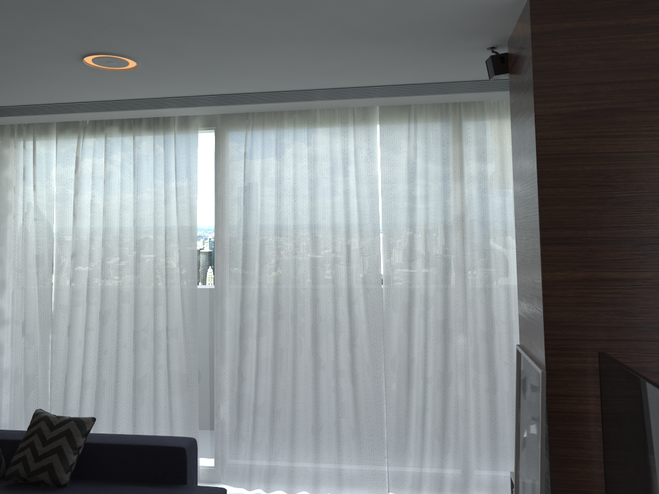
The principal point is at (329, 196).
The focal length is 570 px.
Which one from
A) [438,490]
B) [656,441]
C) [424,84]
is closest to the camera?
[656,441]

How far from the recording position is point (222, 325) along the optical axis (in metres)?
3.88

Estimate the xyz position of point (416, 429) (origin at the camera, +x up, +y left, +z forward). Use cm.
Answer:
(-151, -56, 367)

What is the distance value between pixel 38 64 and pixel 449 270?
2620 mm

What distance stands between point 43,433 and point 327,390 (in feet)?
5.62

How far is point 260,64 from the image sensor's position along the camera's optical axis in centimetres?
284

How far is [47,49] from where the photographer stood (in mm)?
2580

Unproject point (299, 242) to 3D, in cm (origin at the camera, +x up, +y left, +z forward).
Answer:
(-32, 20, 386)

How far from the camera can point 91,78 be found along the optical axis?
3.04 metres

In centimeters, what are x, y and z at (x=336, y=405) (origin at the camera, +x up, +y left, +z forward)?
(-137, -4, 372)

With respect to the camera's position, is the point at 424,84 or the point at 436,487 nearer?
the point at 424,84

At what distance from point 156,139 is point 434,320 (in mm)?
2319

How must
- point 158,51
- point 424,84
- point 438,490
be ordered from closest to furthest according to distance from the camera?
1. point 158,51
2. point 424,84
3. point 438,490

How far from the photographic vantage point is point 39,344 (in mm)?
4136

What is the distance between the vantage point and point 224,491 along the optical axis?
3.13 m

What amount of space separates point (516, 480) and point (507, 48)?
1.92 meters

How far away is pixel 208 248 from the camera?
13.5 feet

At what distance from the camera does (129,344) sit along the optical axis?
13.3 feet

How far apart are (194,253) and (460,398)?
2027 mm

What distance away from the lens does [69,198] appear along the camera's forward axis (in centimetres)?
419

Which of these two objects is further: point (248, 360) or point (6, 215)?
point (6, 215)

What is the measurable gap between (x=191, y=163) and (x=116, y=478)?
2035 millimetres

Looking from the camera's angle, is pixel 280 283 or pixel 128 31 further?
pixel 280 283
